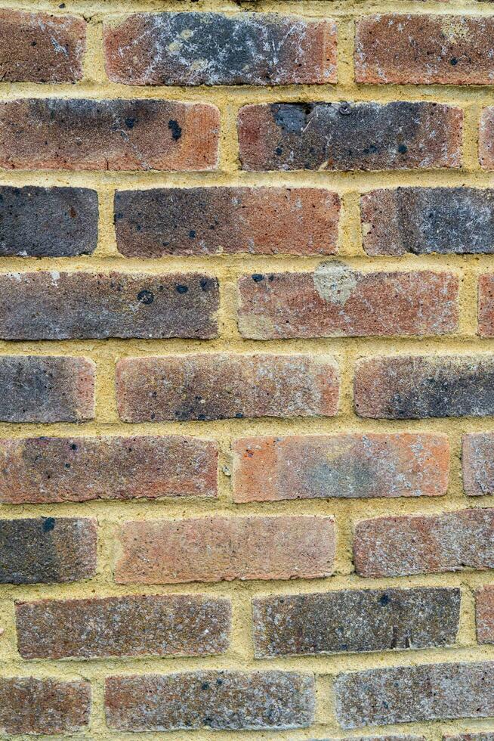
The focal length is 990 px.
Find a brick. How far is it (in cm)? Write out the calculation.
Location: (220, 49)
Edges: (104, 47), (335, 51)
Span in the image = sqrt((335 - 104)**2 + (51 - 47)**2) = 231 px
Physical span ~ 21.5 cm
Distance from the camera = focal length * physical span / span in the image = 990 * 21.5 / 231 = 92.1 cm
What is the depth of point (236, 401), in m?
0.94
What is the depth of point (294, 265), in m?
0.94
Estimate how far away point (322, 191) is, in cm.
93.6
